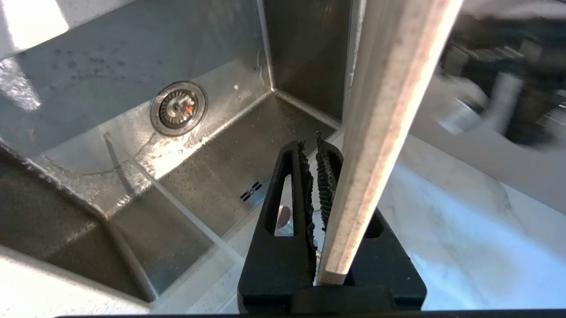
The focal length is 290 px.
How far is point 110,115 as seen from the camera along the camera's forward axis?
457mm

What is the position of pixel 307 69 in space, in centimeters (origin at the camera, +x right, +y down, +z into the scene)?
(5.1, -19.1, 59.6)

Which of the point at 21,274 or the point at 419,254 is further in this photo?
the point at 419,254

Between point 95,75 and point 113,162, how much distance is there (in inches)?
6.27

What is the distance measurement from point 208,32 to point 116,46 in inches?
6.24

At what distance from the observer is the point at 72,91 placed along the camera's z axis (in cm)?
39.8

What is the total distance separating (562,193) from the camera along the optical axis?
21.90 inches

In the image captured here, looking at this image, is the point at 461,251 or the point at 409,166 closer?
the point at 461,251

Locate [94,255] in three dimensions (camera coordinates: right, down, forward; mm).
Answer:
(-289, 146, 432)

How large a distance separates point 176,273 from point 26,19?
42.4 centimetres

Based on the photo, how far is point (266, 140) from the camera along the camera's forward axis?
63.9 centimetres

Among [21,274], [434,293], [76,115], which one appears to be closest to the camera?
[21,274]

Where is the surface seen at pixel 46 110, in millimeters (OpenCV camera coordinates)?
(-324, -68, 385)

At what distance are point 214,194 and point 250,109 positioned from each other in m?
0.233

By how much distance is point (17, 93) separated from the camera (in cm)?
35.3

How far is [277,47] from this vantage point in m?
0.608

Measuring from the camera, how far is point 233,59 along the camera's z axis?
1.898ft

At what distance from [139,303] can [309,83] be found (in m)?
0.511

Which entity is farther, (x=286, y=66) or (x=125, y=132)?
(x=286, y=66)

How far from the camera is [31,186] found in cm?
39.8

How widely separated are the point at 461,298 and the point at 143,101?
67.1 centimetres

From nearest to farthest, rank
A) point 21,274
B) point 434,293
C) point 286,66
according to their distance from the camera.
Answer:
1. point 21,274
2. point 434,293
3. point 286,66

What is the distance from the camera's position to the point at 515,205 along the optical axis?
1.984 feet
